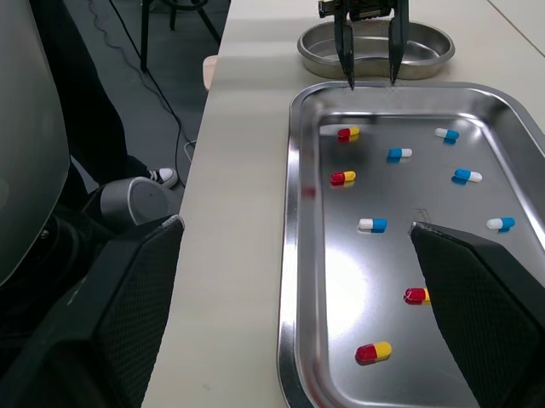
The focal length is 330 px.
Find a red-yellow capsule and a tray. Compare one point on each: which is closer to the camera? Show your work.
Red-yellow capsule: at (347, 135), depth ≈ 31.0 cm
Tray: at (347, 276), depth ≈ 22.3 cm
Depths: 22.3 < 31.0
Closer: tray
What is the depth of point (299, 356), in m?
0.173
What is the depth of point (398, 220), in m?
0.250
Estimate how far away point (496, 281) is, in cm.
6.5
